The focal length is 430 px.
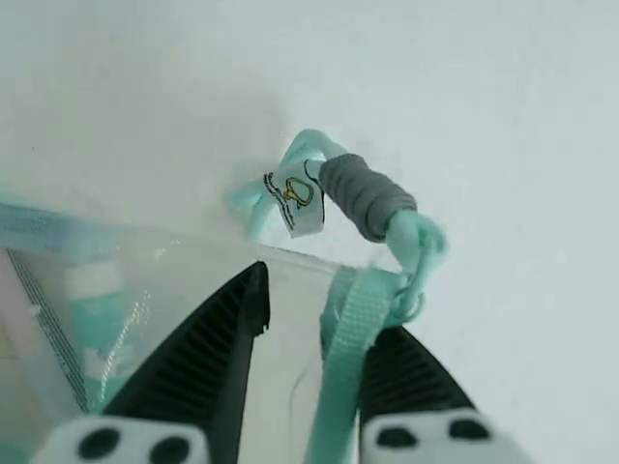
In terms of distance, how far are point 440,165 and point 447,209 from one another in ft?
0.076

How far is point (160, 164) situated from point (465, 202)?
0.509ft

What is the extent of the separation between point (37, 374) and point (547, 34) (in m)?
0.273

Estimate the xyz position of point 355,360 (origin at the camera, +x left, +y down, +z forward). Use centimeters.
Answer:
(-0.7, 2.5, 8.7)

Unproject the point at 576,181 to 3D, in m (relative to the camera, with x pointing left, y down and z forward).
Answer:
(-0.136, -0.027, 0.231)

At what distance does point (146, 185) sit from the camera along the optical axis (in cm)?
21.2

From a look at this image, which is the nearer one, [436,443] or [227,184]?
[436,443]

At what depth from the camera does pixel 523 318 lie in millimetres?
244

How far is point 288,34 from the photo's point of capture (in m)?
0.205

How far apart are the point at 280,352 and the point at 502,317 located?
0.408 ft

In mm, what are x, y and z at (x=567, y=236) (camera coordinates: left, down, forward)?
(-134, 2, 236)

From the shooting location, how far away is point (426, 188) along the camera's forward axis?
0.739 feet

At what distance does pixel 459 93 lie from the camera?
21.7 centimetres

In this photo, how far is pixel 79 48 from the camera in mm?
197

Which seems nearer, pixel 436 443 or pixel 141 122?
pixel 436 443

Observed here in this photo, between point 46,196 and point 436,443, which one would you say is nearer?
point 436,443

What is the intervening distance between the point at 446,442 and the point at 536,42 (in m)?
0.217

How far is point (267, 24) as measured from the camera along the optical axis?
203mm

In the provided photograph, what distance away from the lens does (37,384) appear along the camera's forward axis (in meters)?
0.170

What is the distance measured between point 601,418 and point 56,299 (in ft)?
0.974

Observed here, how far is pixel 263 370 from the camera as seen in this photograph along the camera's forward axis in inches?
9.33
